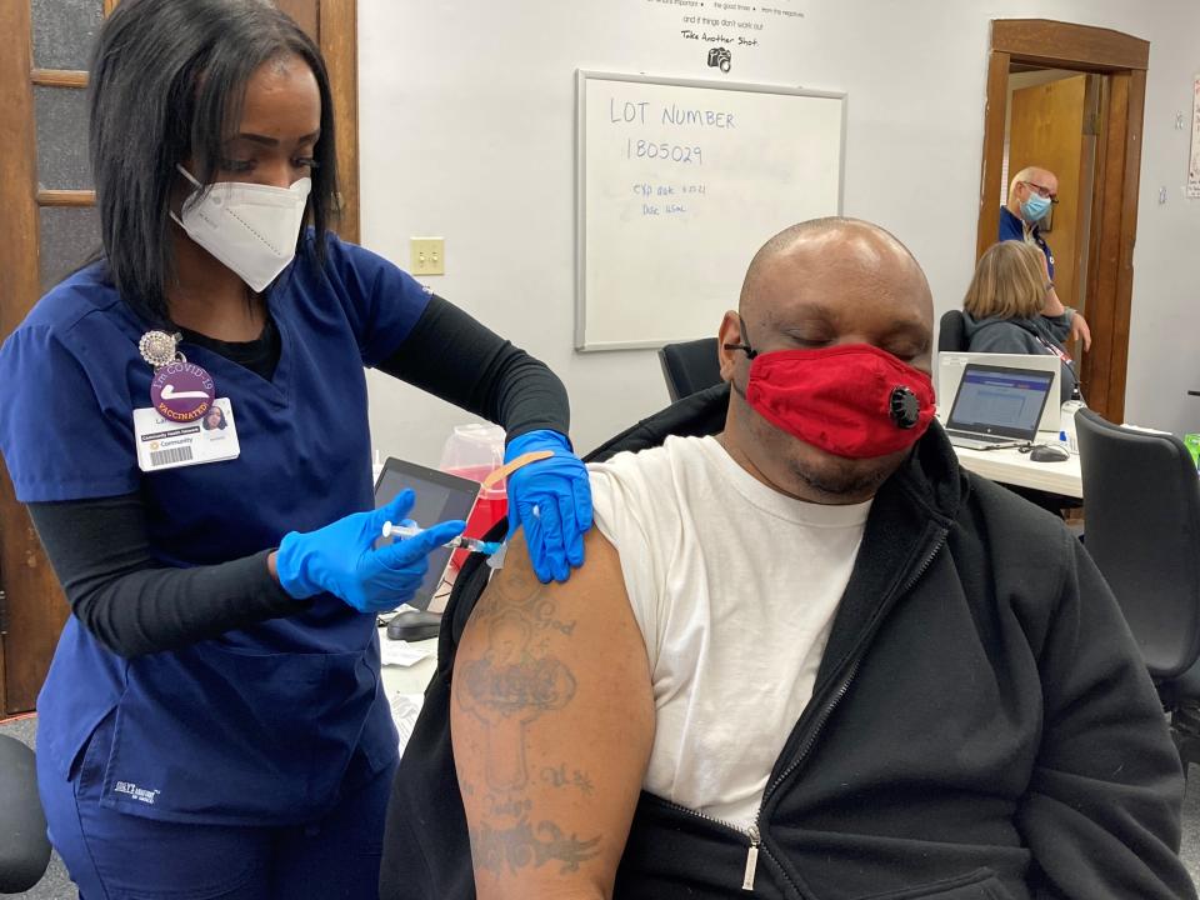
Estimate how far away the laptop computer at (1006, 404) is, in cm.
346.7
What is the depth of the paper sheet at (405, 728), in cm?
156.7
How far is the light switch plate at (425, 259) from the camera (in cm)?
341.8
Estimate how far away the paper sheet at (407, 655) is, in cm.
177.1
